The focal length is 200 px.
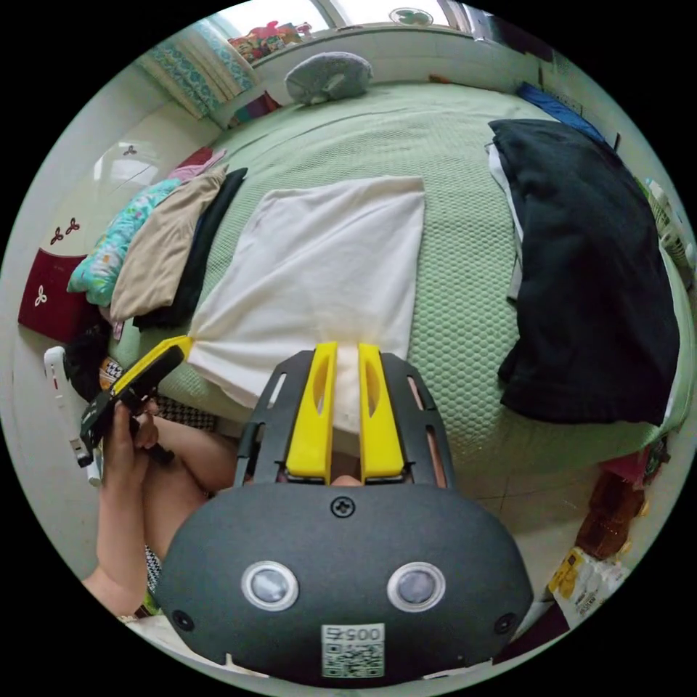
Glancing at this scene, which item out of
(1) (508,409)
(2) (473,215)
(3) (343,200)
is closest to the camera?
(1) (508,409)

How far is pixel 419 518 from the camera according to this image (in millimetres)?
41

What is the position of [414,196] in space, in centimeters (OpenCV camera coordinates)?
(8.6, -21.3, 22.2)

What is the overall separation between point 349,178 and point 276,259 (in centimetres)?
20.5

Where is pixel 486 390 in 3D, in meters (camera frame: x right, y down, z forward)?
(0.127, 0.035, 0.165)

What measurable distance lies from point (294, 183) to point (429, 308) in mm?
369

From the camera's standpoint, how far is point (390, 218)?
0.220 meters

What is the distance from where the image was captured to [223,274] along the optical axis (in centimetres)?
31.8

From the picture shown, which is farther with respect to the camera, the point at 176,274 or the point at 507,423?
the point at 176,274

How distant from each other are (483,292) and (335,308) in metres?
0.158

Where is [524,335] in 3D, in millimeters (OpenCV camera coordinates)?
(143, -15, 132)

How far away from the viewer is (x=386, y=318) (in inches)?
7.67

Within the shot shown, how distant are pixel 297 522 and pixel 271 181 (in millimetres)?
546

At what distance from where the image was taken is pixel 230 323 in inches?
9.30

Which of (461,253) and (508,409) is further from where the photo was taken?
(461,253)

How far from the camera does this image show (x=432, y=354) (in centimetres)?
18.7

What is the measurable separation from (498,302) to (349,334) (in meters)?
0.159

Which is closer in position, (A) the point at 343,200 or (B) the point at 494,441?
(B) the point at 494,441

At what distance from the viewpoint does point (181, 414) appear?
0.675 meters

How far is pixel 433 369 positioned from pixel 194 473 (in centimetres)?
49.4

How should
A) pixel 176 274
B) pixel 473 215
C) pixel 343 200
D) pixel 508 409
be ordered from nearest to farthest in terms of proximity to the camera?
pixel 508 409 → pixel 473 215 → pixel 343 200 → pixel 176 274

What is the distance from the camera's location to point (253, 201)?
0.337 meters

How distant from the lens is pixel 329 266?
215mm
